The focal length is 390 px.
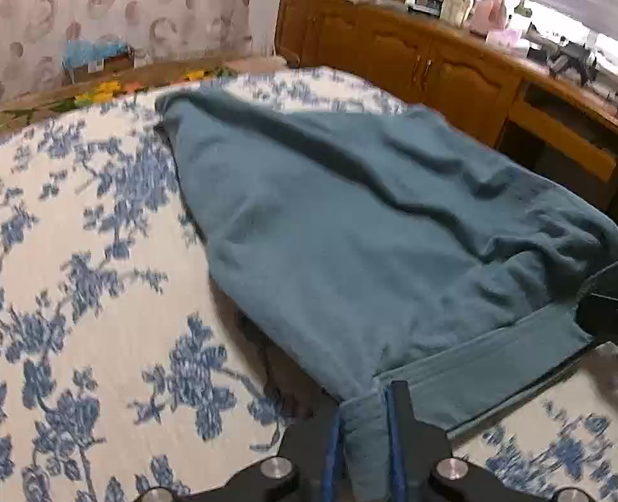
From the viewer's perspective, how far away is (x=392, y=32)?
1383 mm

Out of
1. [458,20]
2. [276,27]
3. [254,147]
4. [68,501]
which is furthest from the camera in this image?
[276,27]

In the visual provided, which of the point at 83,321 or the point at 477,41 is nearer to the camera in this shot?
the point at 83,321

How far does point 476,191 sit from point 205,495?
232 mm

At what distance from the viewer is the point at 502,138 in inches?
45.76

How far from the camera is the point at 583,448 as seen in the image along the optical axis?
12.9cm

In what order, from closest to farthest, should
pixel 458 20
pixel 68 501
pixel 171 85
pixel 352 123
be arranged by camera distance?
1. pixel 68 501
2. pixel 352 123
3. pixel 171 85
4. pixel 458 20

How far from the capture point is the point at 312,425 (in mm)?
94

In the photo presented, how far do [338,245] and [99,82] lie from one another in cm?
133.0

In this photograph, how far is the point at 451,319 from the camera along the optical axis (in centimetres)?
16.5

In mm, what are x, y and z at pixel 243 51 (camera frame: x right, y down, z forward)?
(-400, -1121, 1986)

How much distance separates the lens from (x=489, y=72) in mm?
1102

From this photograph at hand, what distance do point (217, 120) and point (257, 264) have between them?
0.451 ft

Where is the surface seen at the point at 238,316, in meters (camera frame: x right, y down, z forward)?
(-0.032, 0.028, 0.171)

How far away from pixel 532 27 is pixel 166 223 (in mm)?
1628

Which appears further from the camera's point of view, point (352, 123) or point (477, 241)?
point (352, 123)

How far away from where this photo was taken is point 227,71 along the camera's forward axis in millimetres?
1243

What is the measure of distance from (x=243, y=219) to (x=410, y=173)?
122 mm

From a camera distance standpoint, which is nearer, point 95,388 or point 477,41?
point 95,388

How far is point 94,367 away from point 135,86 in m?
1.21

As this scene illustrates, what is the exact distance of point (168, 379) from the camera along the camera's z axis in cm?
14.4

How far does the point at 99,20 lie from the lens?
146.4 centimetres

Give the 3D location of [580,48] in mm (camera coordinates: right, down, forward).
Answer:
(890, -741, 983)
